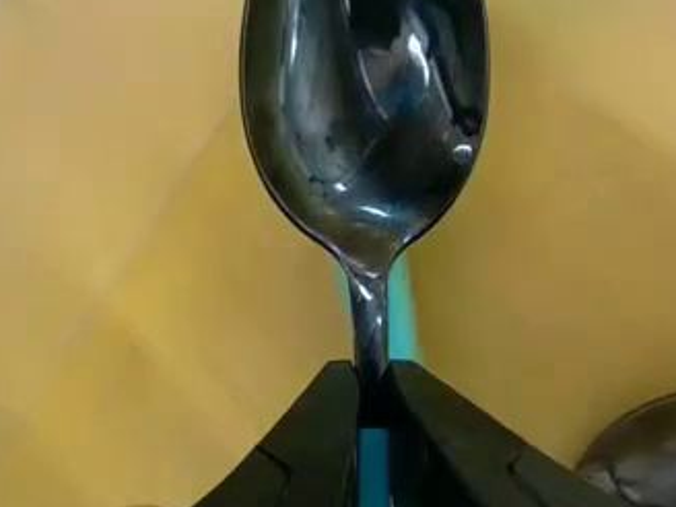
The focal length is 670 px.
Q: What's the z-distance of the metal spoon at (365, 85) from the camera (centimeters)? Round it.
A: Approximately 10 cm.
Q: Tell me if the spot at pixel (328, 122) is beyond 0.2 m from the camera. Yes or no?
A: No.
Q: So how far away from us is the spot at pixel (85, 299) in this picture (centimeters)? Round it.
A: I'd estimate 19 cm.
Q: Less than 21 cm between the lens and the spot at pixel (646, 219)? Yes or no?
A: Yes.
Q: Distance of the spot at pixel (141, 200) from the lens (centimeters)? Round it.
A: It's 18 cm away.
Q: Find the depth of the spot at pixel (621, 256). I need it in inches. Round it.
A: Estimated at 5 in.
